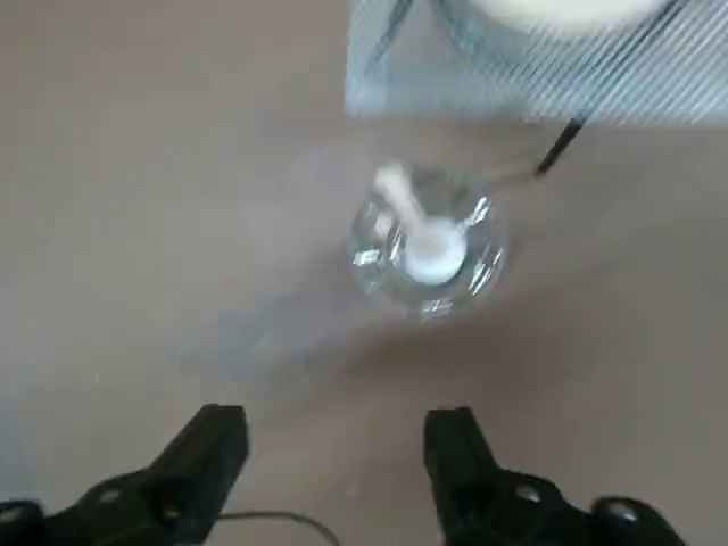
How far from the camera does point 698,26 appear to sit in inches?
4.88

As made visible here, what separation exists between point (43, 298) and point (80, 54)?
156mm

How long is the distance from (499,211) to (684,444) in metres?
0.184

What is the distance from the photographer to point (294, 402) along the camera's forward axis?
28.1 cm

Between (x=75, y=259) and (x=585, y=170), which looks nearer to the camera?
(x=585, y=170)

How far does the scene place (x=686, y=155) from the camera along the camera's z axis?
0.814ft

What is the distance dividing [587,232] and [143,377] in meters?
0.292

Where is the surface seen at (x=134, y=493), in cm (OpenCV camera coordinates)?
(-4.8, 4.5, 9.1)

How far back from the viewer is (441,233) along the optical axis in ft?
0.860

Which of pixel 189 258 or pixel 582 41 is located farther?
pixel 189 258

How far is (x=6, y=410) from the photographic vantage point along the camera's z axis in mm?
296

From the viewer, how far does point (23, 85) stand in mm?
270

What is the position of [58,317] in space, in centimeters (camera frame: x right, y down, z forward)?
(-20.2, 2.6, 28.6)

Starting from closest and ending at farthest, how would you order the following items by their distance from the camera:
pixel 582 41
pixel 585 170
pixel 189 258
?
pixel 582 41 < pixel 585 170 < pixel 189 258

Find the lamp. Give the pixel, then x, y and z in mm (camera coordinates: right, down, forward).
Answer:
(427, 243), at (36, -20, 263)

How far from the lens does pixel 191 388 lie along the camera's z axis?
0.935 feet

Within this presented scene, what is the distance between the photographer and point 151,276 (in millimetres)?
278

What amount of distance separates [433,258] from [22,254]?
0.867ft
